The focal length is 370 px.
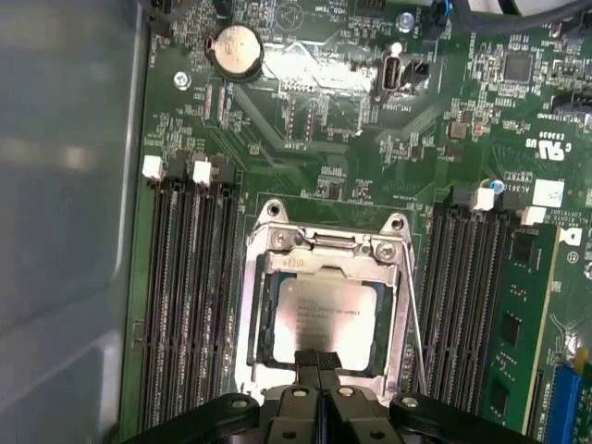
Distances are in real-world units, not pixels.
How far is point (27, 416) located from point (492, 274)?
0.187 metres

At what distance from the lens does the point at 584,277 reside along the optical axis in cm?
16.9

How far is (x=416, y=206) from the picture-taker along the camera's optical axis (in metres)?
0.167

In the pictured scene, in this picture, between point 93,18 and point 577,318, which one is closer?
point 93,18

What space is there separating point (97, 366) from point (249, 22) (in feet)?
0.548

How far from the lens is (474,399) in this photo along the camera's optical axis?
0.170 metres

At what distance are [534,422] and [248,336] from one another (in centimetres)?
14.4

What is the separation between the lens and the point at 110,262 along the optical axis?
0.516 feet

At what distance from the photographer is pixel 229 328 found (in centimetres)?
17.1

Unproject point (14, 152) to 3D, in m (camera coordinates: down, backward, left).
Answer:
(-0.020, -0.098, 0.076)

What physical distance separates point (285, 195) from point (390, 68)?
0.070 meters

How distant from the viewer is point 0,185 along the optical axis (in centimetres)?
9.5

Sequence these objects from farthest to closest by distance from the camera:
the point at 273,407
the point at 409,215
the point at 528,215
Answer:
the point at 409,215, the point at 528,215, the point at 273,407

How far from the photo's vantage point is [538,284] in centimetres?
14.0

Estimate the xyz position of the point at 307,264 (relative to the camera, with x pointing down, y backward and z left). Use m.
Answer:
(0.017, -0.163, -0.005)

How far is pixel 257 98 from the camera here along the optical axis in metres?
0.164

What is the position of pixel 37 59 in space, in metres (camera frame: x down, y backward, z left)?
(-0.047, -0.102, 0.073)

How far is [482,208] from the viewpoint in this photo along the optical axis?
15.2 cm

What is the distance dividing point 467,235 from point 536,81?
0.076m

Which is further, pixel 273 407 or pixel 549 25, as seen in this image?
pixel 549 25

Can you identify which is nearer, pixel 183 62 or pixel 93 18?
pixel 93 18

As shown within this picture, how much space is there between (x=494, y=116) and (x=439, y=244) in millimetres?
63

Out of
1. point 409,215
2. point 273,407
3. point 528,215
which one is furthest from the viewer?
point 409,215
